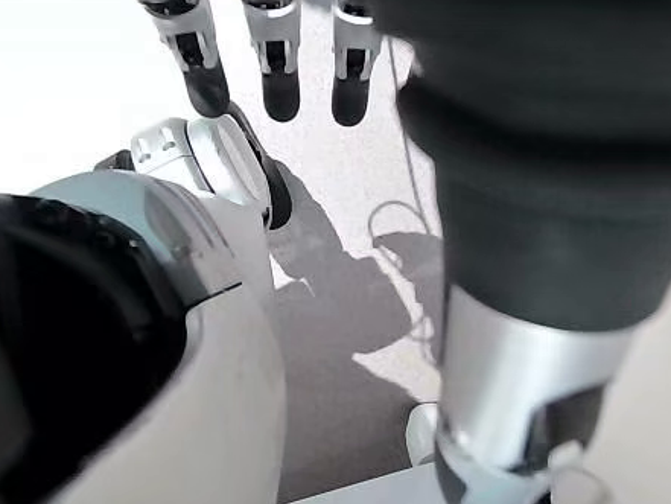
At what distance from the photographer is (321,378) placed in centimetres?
77.0

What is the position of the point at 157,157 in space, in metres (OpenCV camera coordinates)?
(-0.093, -0.049, 0.236)

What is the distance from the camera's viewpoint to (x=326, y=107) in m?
0.713

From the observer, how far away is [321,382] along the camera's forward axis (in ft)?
2.528

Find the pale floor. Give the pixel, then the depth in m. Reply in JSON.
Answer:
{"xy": [346, 287], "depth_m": 0.757}

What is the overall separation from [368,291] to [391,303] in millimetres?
43

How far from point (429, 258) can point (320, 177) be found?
8.69 inches

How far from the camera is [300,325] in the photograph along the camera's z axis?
2.483ft

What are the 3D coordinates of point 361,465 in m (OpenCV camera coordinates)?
(0.040, 0.355, 0.789)

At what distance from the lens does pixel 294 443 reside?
0.774 m

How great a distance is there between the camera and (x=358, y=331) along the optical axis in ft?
2.518

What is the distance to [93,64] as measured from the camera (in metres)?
0.606

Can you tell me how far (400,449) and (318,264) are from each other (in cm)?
34.2

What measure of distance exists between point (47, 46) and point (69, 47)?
0.026 metres

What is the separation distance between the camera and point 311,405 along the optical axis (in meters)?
0.772
